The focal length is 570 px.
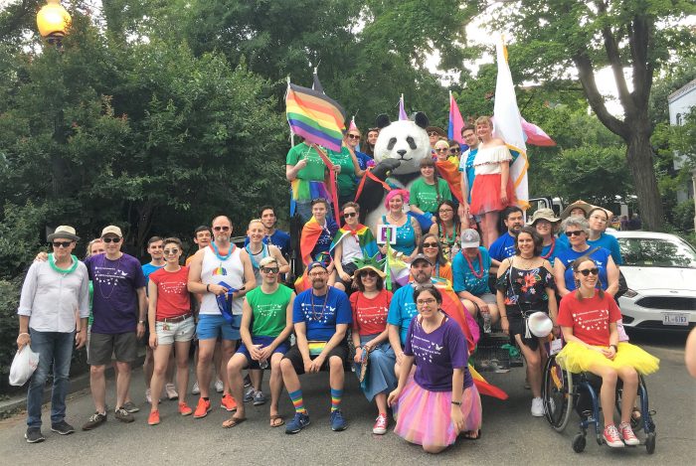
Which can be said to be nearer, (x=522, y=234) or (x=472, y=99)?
(x=522, y=234)

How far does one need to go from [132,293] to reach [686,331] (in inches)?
274

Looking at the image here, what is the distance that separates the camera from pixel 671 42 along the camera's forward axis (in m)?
13.2

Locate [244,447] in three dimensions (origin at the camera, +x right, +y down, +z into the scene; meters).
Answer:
(-0.83, 1.71, 4.54)

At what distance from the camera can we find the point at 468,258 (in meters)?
5.26

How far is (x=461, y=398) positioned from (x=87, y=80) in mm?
7012

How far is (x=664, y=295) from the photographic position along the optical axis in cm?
721

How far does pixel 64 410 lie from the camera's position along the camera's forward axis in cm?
514

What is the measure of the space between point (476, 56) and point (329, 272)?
466 inches

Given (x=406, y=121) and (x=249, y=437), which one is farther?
(x=406, y=121)

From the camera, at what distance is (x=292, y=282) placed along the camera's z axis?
659 cm

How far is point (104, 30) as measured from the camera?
9016 mm

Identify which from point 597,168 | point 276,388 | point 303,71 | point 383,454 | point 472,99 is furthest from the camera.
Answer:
point 597,168

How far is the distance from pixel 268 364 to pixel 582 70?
12074 mm

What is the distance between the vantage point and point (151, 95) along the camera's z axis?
892 cm

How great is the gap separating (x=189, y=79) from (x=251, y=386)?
5226mm

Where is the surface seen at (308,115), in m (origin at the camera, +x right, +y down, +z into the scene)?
(-0.45, -1.34, 6.54)

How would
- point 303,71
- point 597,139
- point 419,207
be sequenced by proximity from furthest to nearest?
point 597,139 > point 303,71 > point 419,207

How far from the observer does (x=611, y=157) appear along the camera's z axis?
2495 centimetres

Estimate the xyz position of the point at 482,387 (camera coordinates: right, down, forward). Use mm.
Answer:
(1124, 1285, 4762)

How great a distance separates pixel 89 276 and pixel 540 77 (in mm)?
11883

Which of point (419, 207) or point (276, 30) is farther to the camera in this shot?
point (276, 30)

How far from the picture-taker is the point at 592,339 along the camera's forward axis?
4.46 meters
